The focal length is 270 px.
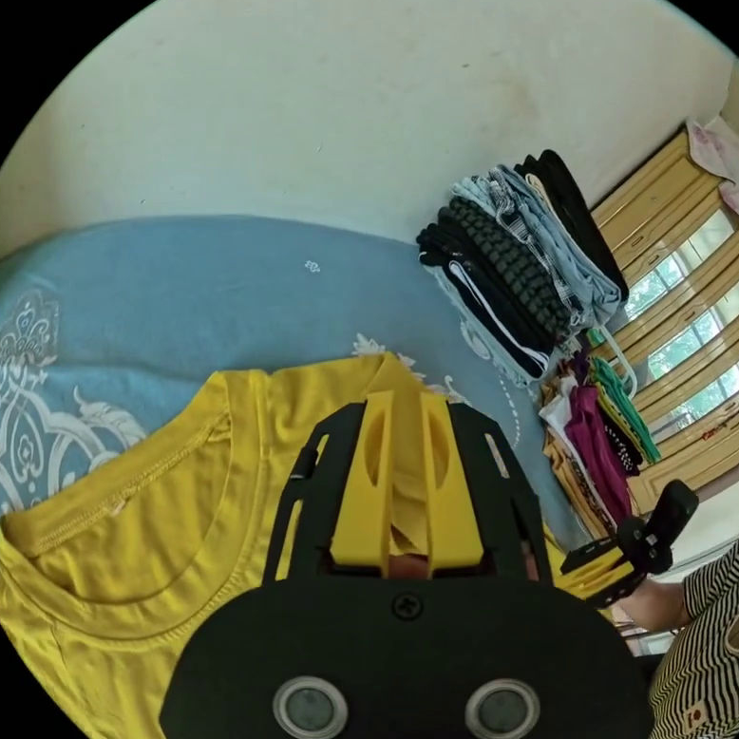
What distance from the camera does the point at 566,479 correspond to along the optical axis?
398 mm

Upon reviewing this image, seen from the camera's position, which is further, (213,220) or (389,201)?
(389,201)

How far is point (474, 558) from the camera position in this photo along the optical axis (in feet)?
0.17

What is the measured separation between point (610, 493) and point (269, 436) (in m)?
0.66

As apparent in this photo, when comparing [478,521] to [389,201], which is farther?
[389,201]

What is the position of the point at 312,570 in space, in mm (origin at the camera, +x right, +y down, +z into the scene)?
(-16, 48, 54)

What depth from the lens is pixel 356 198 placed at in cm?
50.2

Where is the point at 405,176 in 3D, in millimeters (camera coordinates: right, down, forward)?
(62, -425, 503)

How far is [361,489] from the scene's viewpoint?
0.07 meters

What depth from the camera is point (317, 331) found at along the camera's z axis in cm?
32.9

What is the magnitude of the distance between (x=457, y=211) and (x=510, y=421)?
1.618ft

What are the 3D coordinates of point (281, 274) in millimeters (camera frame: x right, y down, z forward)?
(-123, -132, 355)

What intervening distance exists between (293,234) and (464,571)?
49.6 centimetres

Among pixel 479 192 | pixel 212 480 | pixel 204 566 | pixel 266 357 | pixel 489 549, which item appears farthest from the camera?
pixel 479 192

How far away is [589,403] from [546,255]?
369 mm

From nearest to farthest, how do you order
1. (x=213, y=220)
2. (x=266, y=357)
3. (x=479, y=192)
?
1. (x=266, y=357)
2. (x=213, y=220)
3. (x=479, y=192)

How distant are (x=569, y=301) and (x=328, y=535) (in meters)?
0.58

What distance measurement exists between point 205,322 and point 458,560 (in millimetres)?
298

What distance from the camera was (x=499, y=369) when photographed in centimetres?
54.3

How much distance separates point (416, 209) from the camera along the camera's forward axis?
1.975 feet

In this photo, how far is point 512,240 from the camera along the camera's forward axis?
0.49 m

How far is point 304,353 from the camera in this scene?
29.7 cm

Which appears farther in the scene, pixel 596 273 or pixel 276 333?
pixel 596 273
